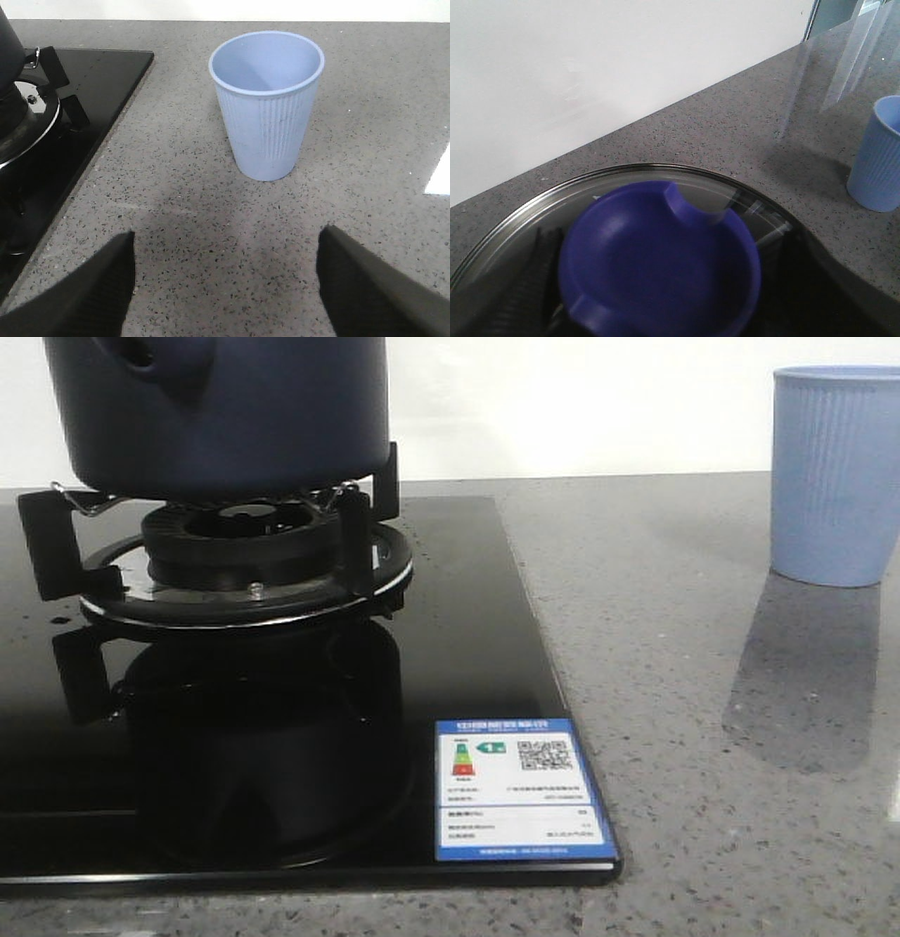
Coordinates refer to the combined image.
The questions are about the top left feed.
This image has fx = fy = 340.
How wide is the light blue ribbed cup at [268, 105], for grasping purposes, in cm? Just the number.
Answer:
7.4
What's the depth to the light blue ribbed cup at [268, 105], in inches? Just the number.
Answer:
9.0
